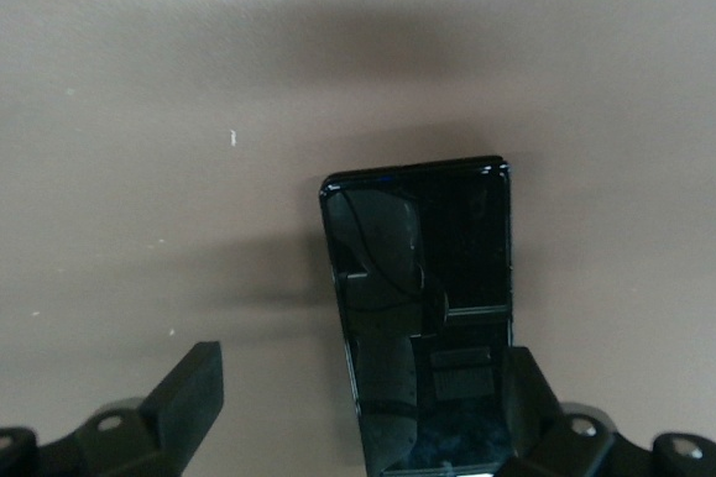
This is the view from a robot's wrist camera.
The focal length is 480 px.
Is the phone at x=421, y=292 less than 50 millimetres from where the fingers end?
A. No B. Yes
B. Yes
